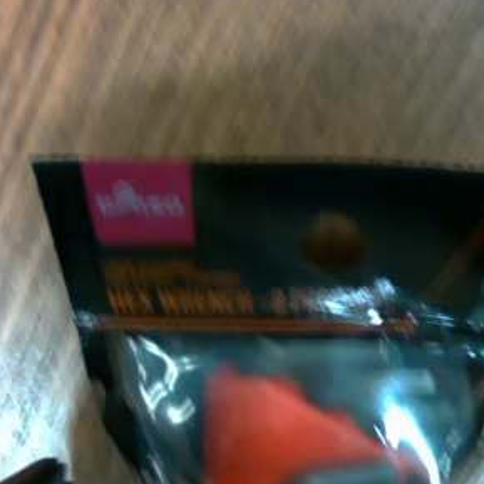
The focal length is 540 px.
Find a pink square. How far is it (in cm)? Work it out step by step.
Position in the image: (139, 191)
Opposite edges: (88, 201), (190, 203)
Apparent span = sqrt((190 - 88)^2 + (203 - 201)^2) = 102 px
Real span ≈ 1.3 cm
Depth = focal length * real span / apparent span = 540 * 1.3 / 102 = 6.9 cm
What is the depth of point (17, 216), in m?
0.09
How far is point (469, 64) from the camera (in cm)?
8.9
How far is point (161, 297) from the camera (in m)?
0.08
